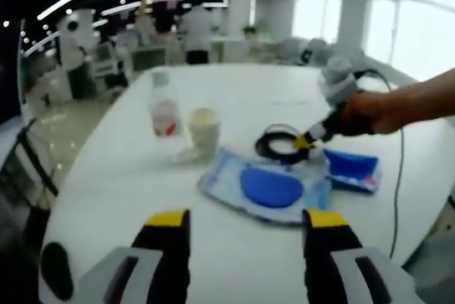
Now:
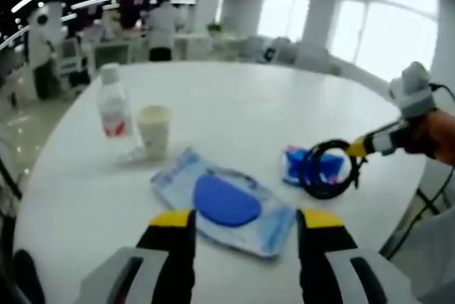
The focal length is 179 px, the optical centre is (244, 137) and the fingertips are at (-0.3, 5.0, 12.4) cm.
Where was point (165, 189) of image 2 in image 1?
[214, 187]
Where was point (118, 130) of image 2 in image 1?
[169, 130]
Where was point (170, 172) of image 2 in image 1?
[214, 172]
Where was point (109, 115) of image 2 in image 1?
[160, 116]
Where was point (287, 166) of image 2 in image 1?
[328, 164]
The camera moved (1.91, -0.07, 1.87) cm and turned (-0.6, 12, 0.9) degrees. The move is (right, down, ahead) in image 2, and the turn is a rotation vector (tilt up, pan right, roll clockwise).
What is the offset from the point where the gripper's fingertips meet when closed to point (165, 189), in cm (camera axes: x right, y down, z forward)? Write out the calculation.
In image 1: (214, 187)
Lens distortion: too large to triangulate
Depth by eye: about 24.0 cm
Right of the camera: about -11.8 cm
Down from the camera: about 7.7 cm
From the fingertips = (right, down, depth) - fingertips = (-11.8, 7.7, 24.0) - (-0.3, 5.0, 12.4) = (-11.5, 2.7, 11.6) cm
Between the fingers? no
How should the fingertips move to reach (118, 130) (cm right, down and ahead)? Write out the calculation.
In image 1: (169, 130)
Lens distortion: too large to triangulate
Depth by eye: about 23.4 cm
Right of the camera: about -20.3 cm
Down from the camera: about -1.2 cm
From the fingertips = (right, down, depth) - fingertips = (-20.3, -1.2, 23.4) - (-0.3, 5.0, 12.4) = (-20.0, -6.2, 11.0) cm
Between the fingers? no
